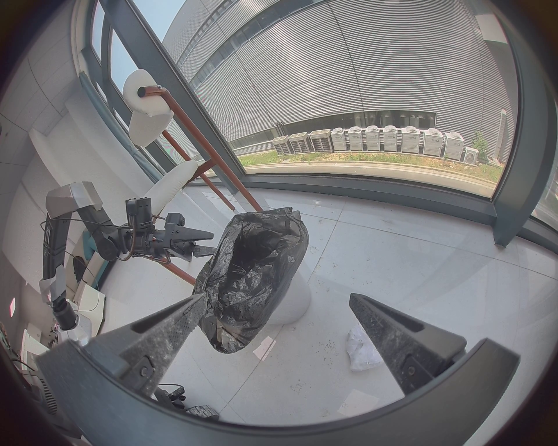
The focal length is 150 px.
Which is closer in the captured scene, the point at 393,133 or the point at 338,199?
the point at 393,133

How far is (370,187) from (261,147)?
60.7 centimetres

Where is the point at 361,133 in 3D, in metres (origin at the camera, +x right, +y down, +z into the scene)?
(0.303, -0.328, 0.458)

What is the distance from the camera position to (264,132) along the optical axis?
70.3 cm

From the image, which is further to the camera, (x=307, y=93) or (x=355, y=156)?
(x=355, y=156)

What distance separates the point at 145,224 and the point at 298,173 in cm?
72.9

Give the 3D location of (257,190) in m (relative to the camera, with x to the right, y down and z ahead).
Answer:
(-0.139, -0.215, 0.986)

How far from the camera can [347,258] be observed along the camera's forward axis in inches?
18.73

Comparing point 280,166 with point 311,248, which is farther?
point 280,166

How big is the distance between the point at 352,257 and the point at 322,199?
1.058 ft

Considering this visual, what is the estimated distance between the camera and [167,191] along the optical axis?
0.383 m

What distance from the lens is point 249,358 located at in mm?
388

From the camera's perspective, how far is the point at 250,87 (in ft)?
1.716

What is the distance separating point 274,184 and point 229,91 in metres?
0.564

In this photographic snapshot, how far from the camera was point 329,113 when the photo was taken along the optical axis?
1.526 ft

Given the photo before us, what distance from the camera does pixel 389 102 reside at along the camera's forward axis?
0.319 metres

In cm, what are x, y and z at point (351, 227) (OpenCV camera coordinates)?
(27.9, 1.5, 54.0)

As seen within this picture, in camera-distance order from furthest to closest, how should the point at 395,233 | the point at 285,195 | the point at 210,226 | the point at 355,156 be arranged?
1. the point at 210,226
2. the point at 285,195
3. the point at 355,156
4. the point at 395,233

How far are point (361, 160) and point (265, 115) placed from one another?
0.478 meters

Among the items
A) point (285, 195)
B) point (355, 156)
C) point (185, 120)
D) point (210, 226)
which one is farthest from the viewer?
point (210, 226)

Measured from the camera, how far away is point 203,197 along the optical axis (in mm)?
1371

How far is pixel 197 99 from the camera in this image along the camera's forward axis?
68.5 cm

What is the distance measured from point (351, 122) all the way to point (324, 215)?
1.257 feet
